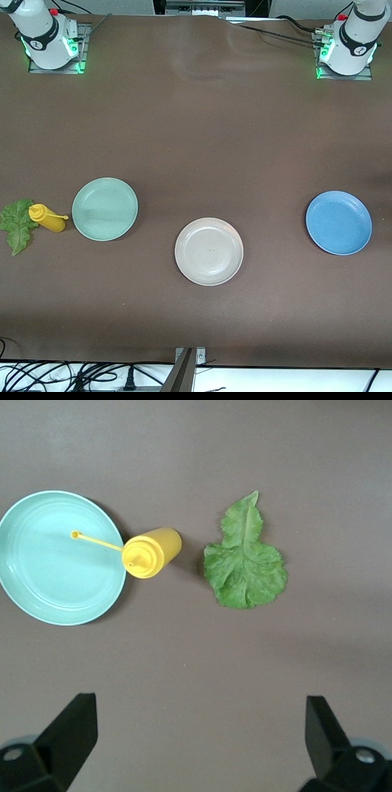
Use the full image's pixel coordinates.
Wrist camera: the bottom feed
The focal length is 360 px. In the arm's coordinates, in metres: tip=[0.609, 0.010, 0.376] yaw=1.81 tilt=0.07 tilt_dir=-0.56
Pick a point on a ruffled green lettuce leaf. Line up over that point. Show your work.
Ruffled green lettuce leaf: pixel (246, 560)
Where the gripper would land: (230, 573)
Error right in the picture ≈ 0.023 m
Error up in the picture ≈ 0.020 m
Picture right, in the arm's axes = (cos(yaw), sin(yaw)) = (cos(1.81), sin(1.81)) = (-0.237, 0.972)
Picture up, in the arm's axes = (-sin(yaw), cos(yaw)) = (-0.972, -0.237)
Move = error right × picture right + error up × picture up = 0.023 × (-0.237, 0.972) + 0.020 × (-0.972, -0.237) = (-0.025, 0.018) m
New position = tip + move = (0.609, 0.010) + (-0.025, 0.018) = (0.584, 0.028) m
Length of the move = √((-0.025)² + 0.018²) = 0.031 m
Lined up already (within 0.02 m)? 0.031 ≥ 0.02, so no
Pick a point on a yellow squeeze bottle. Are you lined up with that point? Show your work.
Yellow squeeze bottle: pixel (149, 552)
Where the gripper would land: (230, 573)
Error right in the picture ≈ -0.082 m
Error up in the picture ≈ 0.047 m
Picture right, in the arm's axes = (cos(yaw), sin(yaw)) = (cos(1.81), sin(1.81)) = (-0.237, 0.972)
Picture up, in the arm's axes = (-sin(yaw), cos(yaw)) = (-0.972, -0.237)
Move = error right × picture right + error up × picture up = -0.082 × (-0.237, 0.972) + 0.047 × (-0.972, -0.237) = (-0.026, -0.091) m
New position = tip + move = (0.609, 0.010) + (-0.026, -0.091) = (0.583, -0.081) m
Length of the move = √((-0.026)² + (-0.091)²) = 0.095 m
Lined up (within 0.02 m)? 0.095 ≥ 0.02, so no
